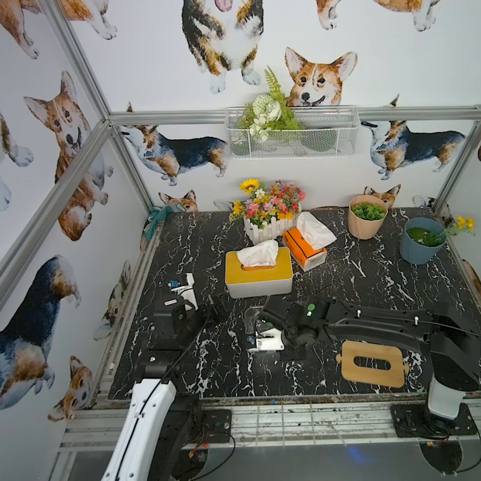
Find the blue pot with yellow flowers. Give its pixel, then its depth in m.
(423, 238), 1.051 m
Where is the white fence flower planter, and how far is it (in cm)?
(267, 212), 103.5 cm
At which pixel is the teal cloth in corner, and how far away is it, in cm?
(156, 213), 120.9 cm
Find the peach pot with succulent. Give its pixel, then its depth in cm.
(367, 213), 104.5 cm
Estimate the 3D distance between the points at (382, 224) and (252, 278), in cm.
51.2
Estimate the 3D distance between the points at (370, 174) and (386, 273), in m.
0.39
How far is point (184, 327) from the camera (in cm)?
62.0
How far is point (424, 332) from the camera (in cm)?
46.7
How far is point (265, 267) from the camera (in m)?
0.97
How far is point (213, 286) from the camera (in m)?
1.02
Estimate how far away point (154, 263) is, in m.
1.09
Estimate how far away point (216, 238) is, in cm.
115.9
